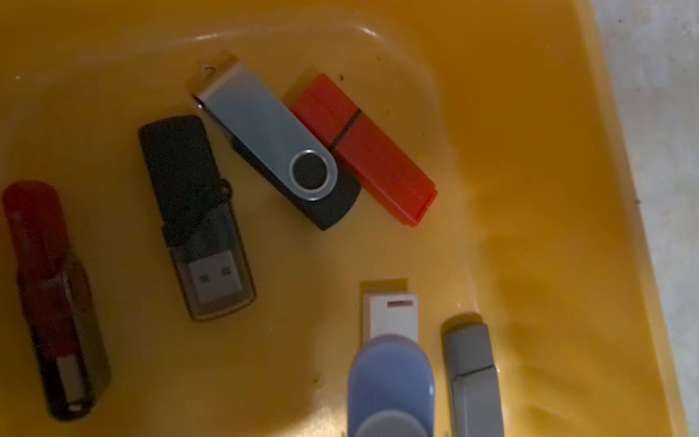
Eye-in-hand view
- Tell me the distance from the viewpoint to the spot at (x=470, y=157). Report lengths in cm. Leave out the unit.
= 14.9
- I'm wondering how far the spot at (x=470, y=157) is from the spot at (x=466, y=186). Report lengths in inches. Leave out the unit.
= 0.4
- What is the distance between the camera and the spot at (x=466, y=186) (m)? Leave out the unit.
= 0.156
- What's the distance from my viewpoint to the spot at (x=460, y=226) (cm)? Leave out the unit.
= 15.9
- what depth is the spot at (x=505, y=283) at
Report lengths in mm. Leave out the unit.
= 151
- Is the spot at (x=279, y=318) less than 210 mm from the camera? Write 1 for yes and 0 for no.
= 1
